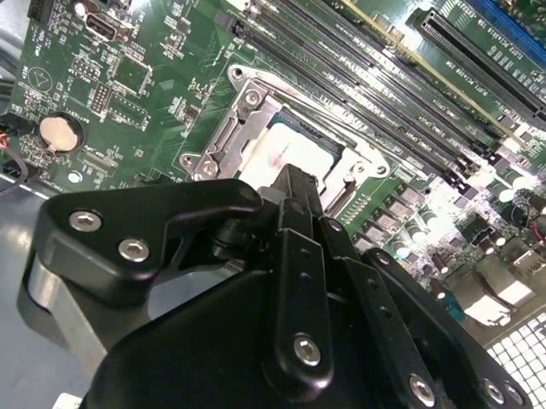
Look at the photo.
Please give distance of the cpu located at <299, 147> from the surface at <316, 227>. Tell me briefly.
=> Just about 6.6 centimetres.
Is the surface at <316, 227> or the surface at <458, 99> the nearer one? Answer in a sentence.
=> I'd say the surface at <316, 227>.
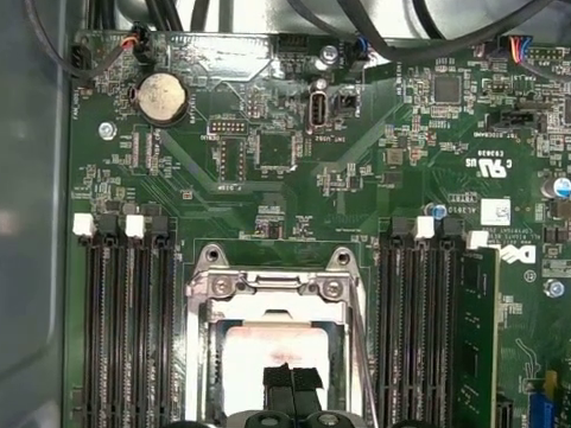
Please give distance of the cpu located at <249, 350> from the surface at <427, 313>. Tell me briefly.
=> Just about 7.8 centimetres.
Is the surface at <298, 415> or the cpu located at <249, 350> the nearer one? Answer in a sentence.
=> I'd say the surface at <298, 415>.
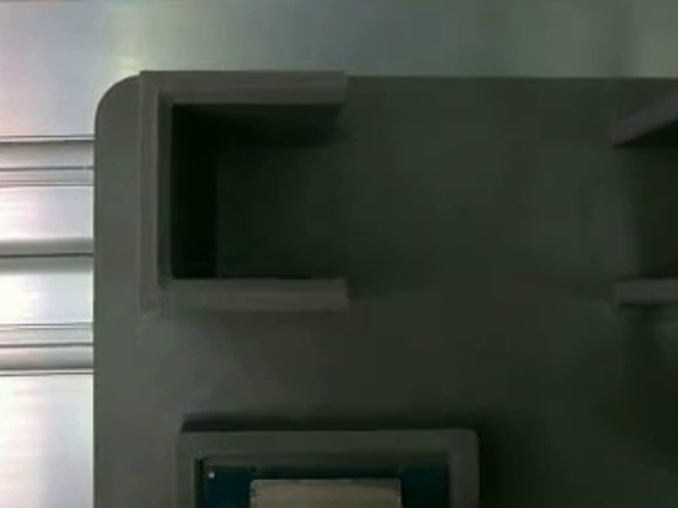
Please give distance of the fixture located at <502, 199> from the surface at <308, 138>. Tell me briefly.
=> Just about 4.3 centimetres.
